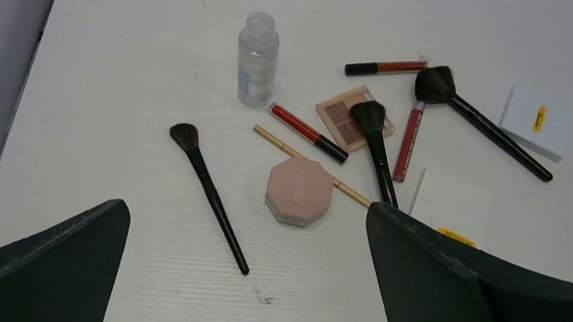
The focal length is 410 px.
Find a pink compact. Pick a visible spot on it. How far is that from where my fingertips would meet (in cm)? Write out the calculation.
Where the fingertips would meet: at (247, 209), depth ≈ 14.9 cm
Pink compact: at (298, 192), depth ≈ 39.3 cm
Ahead = object depth - fingertip depth = 39.3 - 14.9 = 24.4 cm
Right of the fingertips ≈ 4.0 cm
Down from the fingertips ≈ 1.2 cm
Total distance = √(ahead² + right² + down²) = √(24.4² + 4.0² + 1.2²) = 24.8 cm
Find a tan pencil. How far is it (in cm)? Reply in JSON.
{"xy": [281, 144], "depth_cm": 44.0}
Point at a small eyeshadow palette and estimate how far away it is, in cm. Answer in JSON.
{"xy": [345, 112], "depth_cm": 46.1}
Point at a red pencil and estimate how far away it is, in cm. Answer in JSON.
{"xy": [308, 131], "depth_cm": 44.3}
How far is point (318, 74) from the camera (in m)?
0.489
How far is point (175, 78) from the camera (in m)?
0.476
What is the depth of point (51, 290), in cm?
9.6
